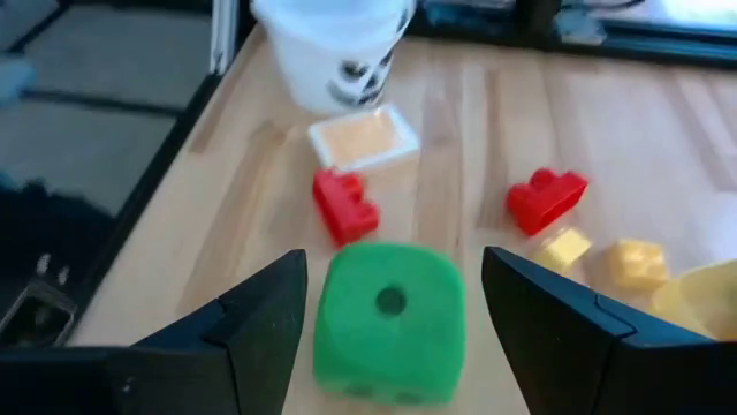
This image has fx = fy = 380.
In the picture, would the green die be moved right or left to get to the yellow block near (567, 247)?
Right.

From what you can see on screen, is the yellow block near (567, 247) up or down from the green die?
Up.

Would moving the gripper ahead by 2.5 centimeters leave its fingertips short of the green die? (yes/no)
Yes.

